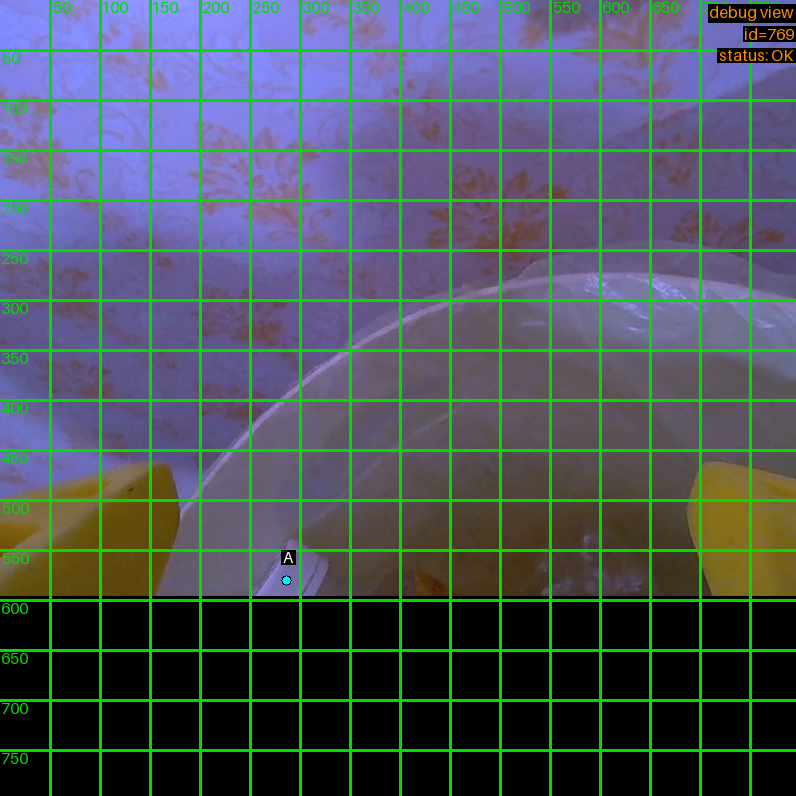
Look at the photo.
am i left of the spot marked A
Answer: Nope
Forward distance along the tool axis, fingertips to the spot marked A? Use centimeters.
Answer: 5.6
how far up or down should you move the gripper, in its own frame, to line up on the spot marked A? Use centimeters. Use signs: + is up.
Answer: -10.4
